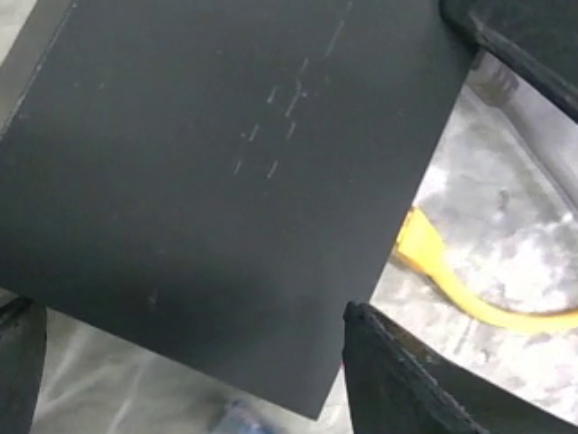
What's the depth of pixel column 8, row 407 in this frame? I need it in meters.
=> It's about 0.119 meters away.
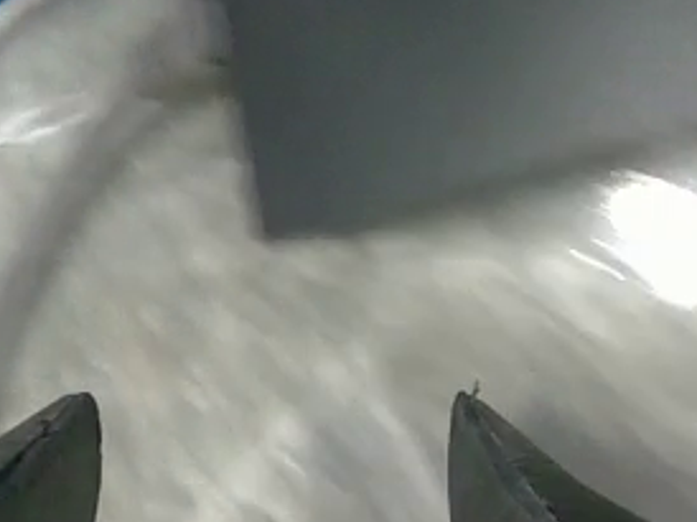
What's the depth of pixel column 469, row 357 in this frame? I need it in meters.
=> It's about 0.168 meters away.
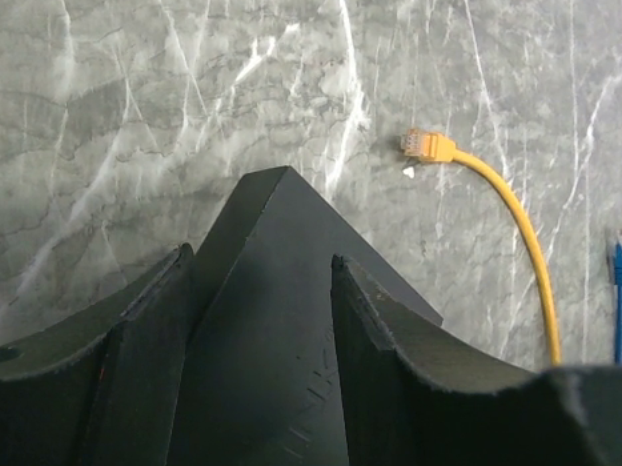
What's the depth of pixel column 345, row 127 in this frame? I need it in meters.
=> It's about 0.220 meters away.
